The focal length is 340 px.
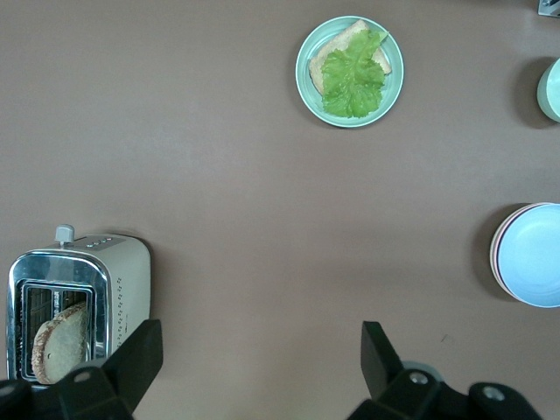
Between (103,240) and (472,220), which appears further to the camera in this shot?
(472,220)

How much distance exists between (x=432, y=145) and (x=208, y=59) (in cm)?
46.0

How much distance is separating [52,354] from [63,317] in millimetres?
51

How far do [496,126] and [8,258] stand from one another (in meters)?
0.99

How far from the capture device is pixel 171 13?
2.063 feet

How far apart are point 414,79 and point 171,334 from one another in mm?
694

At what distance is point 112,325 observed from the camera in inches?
19.94

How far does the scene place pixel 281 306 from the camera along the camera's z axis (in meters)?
0.68

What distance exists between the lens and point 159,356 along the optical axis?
0.494 feet

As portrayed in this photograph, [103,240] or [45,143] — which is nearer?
[103,240]

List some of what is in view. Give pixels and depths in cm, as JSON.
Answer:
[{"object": "blue plate", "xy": [535, 254], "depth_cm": 66.2}]

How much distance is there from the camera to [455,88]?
647 mm

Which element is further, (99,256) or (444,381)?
(444,381)

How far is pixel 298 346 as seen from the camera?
690 millimetres

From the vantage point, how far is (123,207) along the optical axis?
661 millimetres

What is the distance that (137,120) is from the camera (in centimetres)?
64.6

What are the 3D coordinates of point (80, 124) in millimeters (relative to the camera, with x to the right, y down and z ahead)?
(-389, -171, 645)

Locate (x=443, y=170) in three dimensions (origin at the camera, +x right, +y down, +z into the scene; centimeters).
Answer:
(31.4, -8.5, 66.0)
